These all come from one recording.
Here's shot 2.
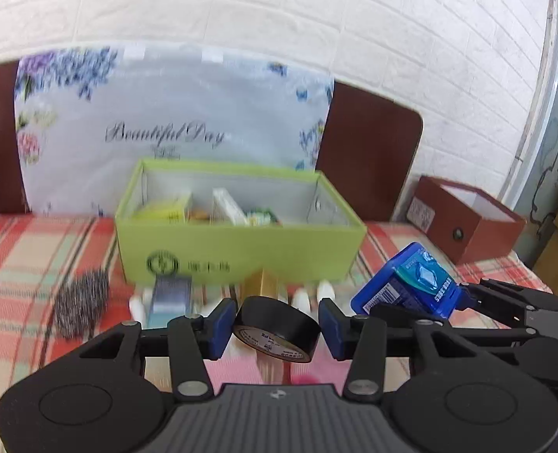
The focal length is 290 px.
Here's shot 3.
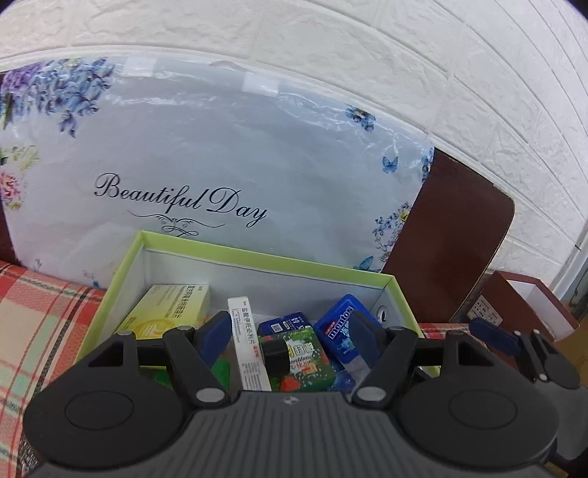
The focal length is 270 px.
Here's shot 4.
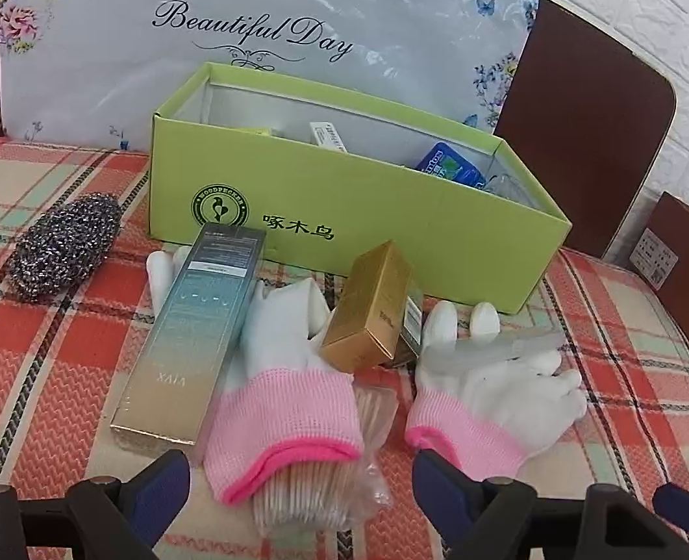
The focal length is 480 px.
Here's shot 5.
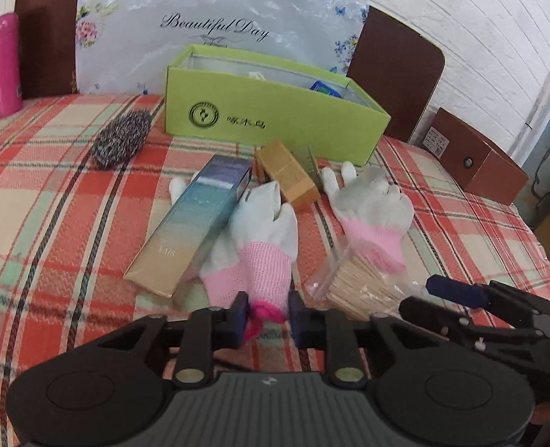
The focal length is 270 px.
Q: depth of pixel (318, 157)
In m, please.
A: It's roughly 0.353 metres from the lens.
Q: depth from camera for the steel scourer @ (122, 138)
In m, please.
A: Roughly 0.228 metres.
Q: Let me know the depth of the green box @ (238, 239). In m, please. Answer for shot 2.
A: Looks like 0.291 metres.
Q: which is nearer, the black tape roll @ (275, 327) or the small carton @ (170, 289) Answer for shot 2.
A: That would be the black tape roll.
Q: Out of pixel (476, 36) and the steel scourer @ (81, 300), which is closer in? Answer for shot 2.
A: Going with the steel scourer @ (81, 300).
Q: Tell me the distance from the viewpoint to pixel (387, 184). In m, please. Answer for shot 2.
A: Approximately 0.533 metres.
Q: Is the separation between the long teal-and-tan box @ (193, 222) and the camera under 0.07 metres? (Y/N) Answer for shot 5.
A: N.
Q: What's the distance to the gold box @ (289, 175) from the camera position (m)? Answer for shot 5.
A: Estimated at 0.254 metres.
